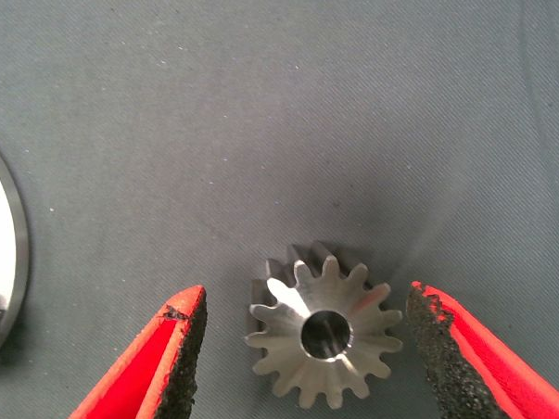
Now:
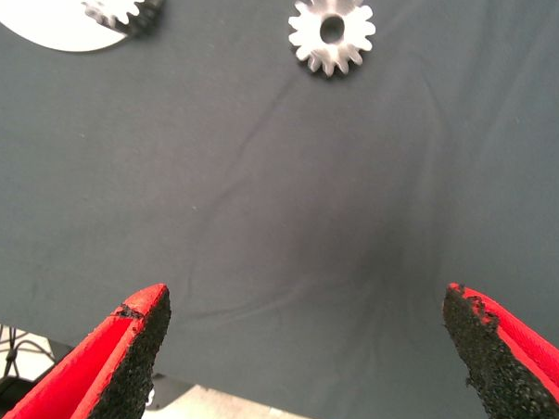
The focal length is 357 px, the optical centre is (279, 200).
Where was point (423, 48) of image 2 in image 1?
[466, 281]
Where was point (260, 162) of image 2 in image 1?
out of view
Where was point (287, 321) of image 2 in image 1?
out of view
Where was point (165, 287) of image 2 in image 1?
on the gripper
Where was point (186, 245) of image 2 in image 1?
out of view
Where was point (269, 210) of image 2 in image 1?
out of view
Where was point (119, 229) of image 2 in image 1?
out of view
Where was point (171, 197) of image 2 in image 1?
out of view
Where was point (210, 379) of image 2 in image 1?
out of view
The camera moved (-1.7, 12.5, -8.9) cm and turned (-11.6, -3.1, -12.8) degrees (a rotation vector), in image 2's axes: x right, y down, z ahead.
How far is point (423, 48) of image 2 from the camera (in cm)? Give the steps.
Same point in image 1: (466, 281)
Lens distortion: small
Without the rotation = (466, 281) rotated by (11.6, 3.1, 12.8) degrees = (469, 250)
Shift in y = 250 - 48 = 202 px
Pixels from centre = 250 - 200 = 50 px
Depth = (focal length * move down - pixels from centre * move ahead) / shift = (357 * 12.5 - 50 * (-8.9)) / 202 = (4462.5 - (-445)) / 202 = 4907.5 / 202 = 24.3 cm
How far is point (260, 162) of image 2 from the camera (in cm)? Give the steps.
Same point in image 1: out of view, so can't triangulate
Depth: about 26.1 cm
